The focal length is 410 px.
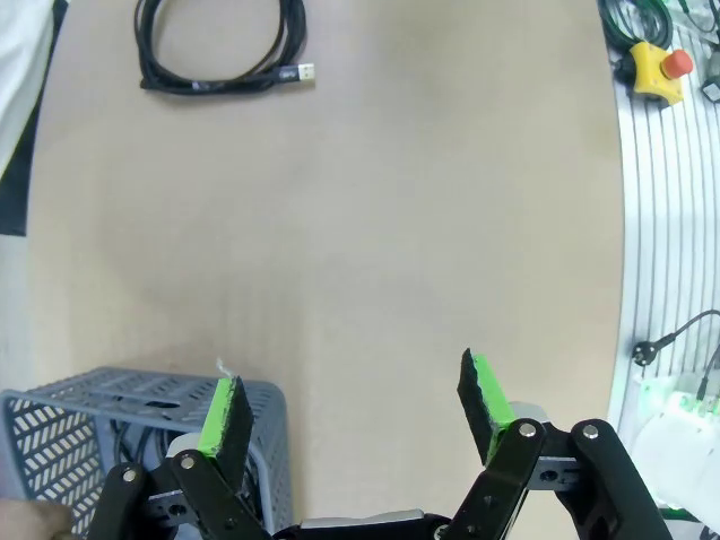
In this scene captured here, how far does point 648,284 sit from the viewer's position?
0.48m

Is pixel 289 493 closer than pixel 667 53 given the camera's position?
Yes

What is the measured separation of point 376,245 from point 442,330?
0.09 meters

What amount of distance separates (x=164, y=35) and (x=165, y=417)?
1.123 ft

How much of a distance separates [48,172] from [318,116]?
28.5 cm

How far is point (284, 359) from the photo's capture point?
13.13 inches

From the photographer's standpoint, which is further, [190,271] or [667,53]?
[667,53]

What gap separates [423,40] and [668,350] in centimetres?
53.4

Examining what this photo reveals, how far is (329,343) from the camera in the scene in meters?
0.33

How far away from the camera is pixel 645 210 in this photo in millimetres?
475

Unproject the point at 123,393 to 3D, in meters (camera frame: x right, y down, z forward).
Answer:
(-0.174, 0.090, 0.258)

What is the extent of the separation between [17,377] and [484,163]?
53.1cm

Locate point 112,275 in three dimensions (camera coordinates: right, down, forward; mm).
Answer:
(-227, 4, 330)

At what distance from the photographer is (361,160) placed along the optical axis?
0.33 metres

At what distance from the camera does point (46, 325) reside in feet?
1.09

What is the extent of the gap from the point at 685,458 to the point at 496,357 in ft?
1.33

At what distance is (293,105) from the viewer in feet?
1.07

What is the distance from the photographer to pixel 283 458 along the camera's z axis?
0.30m

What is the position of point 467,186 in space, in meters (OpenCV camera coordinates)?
(0.089, -0.069, 0.330)

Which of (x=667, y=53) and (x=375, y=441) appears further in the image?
(x=667, y=53)

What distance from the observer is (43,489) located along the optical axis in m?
0.24
